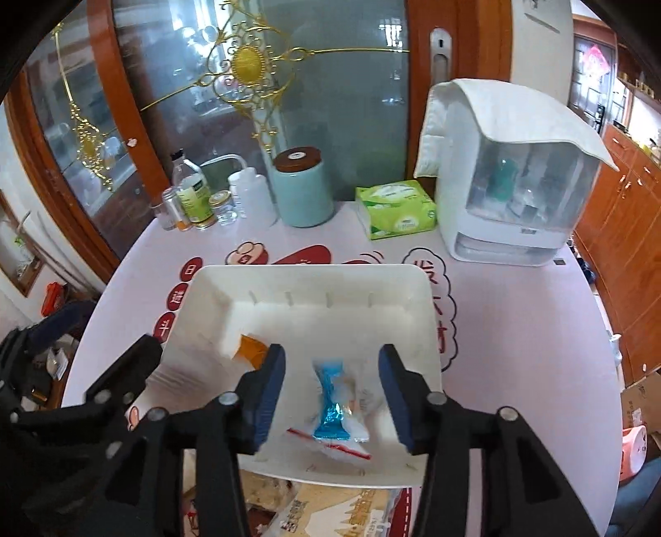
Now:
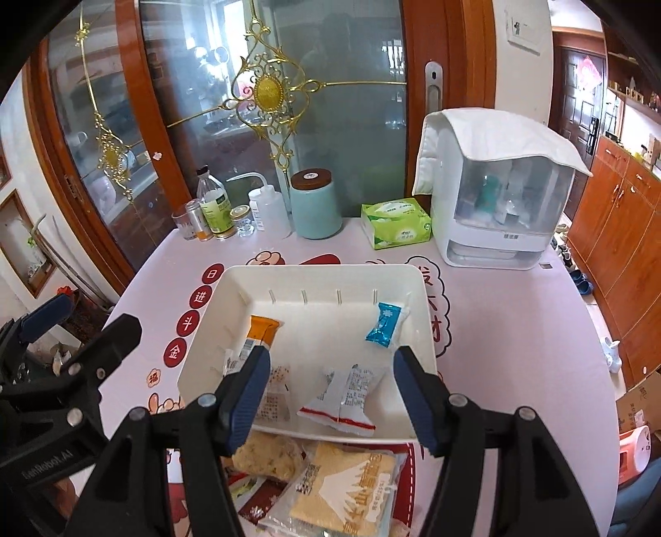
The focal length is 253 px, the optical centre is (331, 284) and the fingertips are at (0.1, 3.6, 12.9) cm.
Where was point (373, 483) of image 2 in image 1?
[364, 521]
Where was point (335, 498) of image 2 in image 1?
[323, 534]
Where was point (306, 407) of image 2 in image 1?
[293, 428]
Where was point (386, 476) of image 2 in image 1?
[379, 513]
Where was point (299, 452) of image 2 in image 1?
[284, 483]
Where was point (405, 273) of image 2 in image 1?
[406, 274]
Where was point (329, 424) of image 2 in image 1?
[319, 449]
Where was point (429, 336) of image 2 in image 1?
[434, 348]
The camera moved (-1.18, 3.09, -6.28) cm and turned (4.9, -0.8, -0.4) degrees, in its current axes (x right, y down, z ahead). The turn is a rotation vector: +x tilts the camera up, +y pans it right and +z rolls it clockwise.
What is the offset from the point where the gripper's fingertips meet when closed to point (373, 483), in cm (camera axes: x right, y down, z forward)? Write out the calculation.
Same point in image 1: (364, 521)
Lens distortion: too large to triangulate
Depth by eye ≈ 20.5 cm
Right of the camera ≈ 4.5 cm
Down from the camera ≈ 21.3 cm
Offset = (right, down, depth) − fingertips = (4.5, 21.3, 20.5) − (0.1, 3.6, 12.9) = (4.4, 17.7, 7.6) cm
Would closing now pinch that exact spot? no
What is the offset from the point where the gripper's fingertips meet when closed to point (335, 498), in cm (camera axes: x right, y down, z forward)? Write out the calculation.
Same point in image 1: (323, 534)
Lens distortion: too large to triangulate
Depth by eye ≈ 19.1 cm
Right of the camera ≈ 0.5 cm
Down from the camera ≈ 22.1 cm
Offset = (right, down, depth) − fingertips = (0.5, 22.1, 19.1) − (0.1, 3.6, 12.9) = (0.4, 18.5, 6.2) cm
Would closing now pinch that exact spot? no
